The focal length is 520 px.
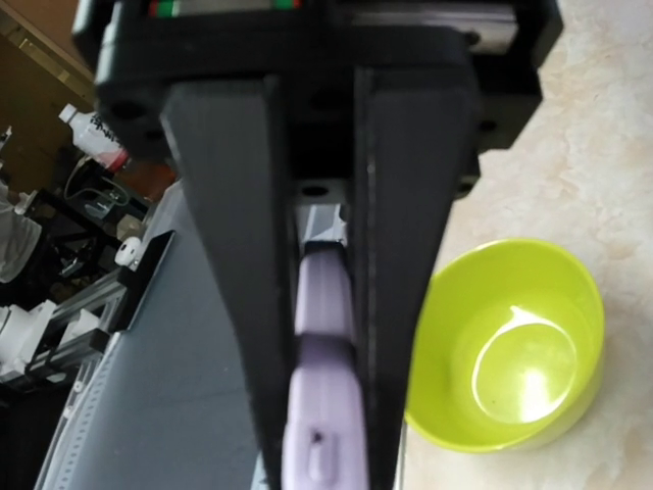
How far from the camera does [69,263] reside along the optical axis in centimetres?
342.9

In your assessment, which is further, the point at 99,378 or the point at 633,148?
the point at 99,378

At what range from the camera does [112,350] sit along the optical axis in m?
0.68

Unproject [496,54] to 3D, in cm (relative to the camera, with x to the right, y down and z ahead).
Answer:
(3.7, -4.1, 10.4)

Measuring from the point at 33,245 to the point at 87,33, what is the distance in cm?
300.6

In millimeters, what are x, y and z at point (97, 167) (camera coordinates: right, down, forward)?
(-1473, -508, 3247)

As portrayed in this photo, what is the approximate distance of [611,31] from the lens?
1.209 feet

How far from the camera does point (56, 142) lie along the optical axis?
4790mm

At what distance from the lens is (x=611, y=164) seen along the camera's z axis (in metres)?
0.30

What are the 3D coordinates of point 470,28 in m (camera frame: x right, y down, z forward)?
(0.029, -0.042, 0.095)

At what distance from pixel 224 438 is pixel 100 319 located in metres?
0.47

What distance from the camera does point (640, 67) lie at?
32.8 cm

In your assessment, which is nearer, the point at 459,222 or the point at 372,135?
the point at 372,135

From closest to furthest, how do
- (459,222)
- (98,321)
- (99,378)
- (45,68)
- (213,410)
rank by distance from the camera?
(459,222), (213,410), (99,378), (98,321), (45,68)

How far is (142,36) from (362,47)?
4.0 centimetres

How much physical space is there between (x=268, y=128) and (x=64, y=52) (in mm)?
1637

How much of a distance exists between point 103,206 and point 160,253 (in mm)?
3250

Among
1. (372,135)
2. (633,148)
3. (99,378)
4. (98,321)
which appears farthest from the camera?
(98,321)

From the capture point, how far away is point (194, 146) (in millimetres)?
86

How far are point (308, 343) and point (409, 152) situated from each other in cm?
3.7

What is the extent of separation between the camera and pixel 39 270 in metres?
2.84

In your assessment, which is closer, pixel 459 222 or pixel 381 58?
pixel 381 58

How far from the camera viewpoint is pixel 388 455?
0.09 m
